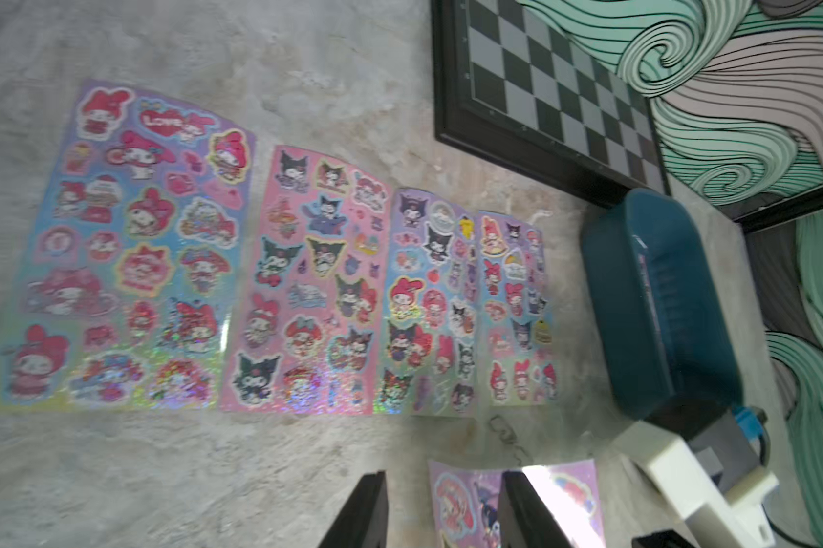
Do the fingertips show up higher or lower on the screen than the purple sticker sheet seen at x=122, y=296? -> lower
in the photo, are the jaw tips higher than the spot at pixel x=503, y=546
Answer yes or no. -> yes
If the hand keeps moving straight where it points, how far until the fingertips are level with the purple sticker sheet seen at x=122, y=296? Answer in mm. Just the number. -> 92
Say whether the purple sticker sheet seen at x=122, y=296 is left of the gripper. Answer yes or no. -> yes
